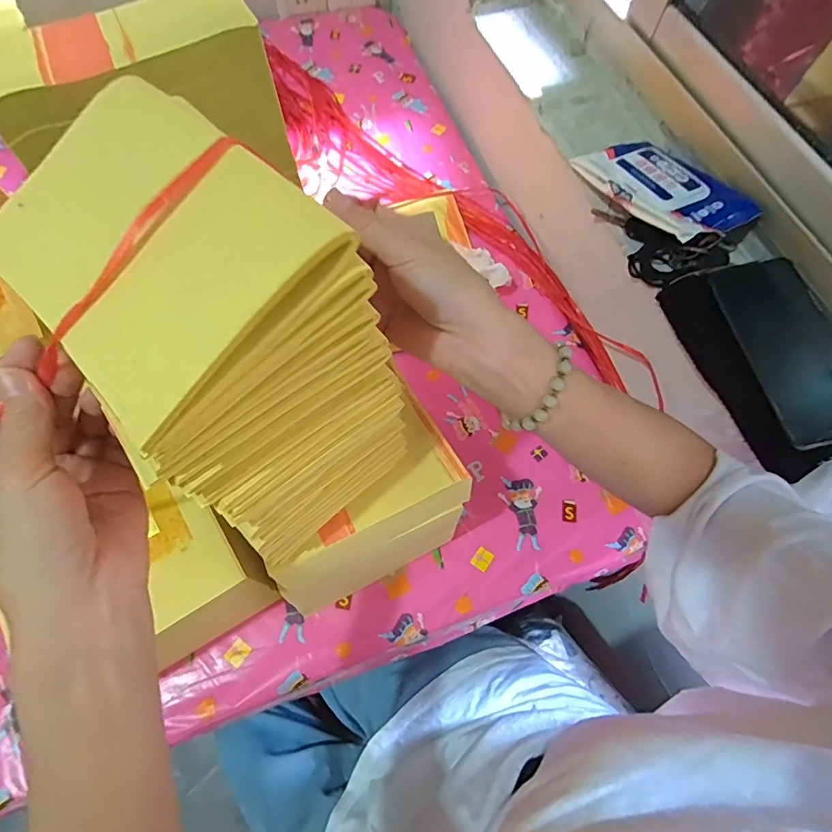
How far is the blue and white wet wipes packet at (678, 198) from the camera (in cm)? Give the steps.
Endpoints: (571, 161), (762, 214)
Physical size ≈ 20.1 cm
Apparent size = √((762 - 571)² + (214 - 161)²) = 198 px
Focal length ≈ 480 px
Distance = focal length × physical size / apparent size = 480 × 20.1 / 198 = 48.7 cm
